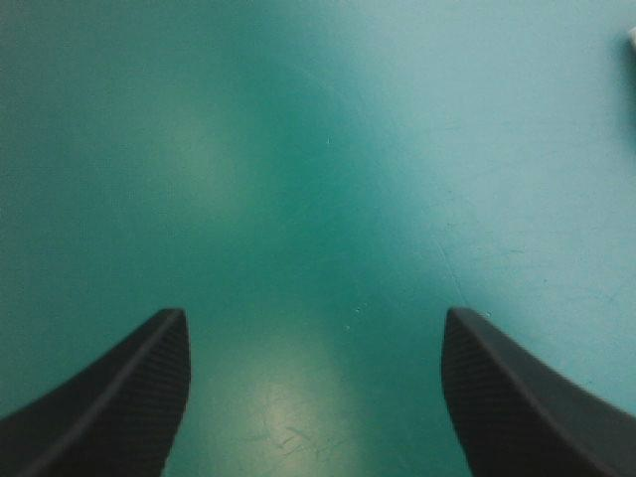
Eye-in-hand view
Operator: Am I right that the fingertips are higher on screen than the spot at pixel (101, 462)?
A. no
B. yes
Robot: B
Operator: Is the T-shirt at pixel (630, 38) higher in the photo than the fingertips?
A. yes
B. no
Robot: A
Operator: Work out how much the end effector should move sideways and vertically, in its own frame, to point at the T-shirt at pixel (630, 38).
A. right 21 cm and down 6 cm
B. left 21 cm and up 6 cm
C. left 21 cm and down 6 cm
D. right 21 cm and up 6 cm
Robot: D
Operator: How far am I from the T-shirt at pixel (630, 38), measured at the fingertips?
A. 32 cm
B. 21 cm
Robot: A
